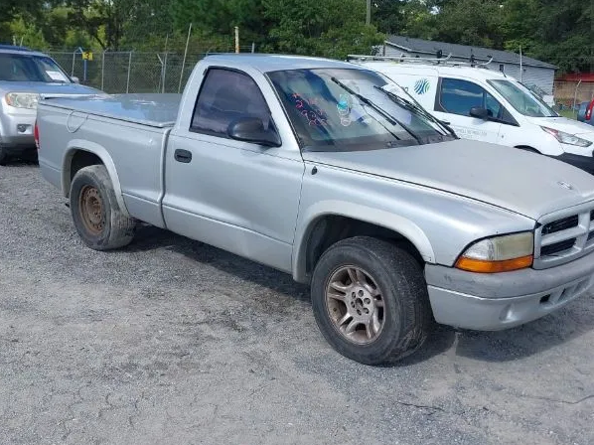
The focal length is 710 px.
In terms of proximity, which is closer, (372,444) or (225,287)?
(372,444)

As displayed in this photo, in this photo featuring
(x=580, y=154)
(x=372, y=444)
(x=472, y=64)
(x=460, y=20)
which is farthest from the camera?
(x=460, y=20)

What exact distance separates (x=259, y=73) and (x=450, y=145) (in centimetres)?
148

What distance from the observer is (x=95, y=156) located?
6.47m

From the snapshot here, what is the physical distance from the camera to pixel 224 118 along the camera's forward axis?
17.0 ft

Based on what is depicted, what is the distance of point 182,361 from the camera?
4.34 metres

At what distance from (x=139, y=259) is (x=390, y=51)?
34.5 meters

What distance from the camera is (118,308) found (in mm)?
5153

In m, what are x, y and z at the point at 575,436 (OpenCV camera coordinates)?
(1.41, 1.08, 3.59)

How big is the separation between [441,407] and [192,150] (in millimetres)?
2588

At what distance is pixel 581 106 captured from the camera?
58.8 feet

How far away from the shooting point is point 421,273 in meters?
4.08

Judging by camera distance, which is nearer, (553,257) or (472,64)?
(553,257)

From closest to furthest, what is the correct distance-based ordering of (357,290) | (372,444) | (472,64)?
(372,444) → (357,290) → (472,64)

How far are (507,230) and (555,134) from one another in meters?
7.02

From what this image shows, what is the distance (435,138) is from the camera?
5.26 meters

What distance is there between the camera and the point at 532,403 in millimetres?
3907

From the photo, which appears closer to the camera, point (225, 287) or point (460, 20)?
point (225, 287)

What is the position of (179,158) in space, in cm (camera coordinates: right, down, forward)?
(-89, -48, 531)

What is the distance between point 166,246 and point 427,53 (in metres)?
33.5

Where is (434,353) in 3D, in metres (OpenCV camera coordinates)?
(0.88, 0.83, 4.53)

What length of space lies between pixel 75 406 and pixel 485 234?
2.35 metres

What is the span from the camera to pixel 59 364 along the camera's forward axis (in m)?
4.25
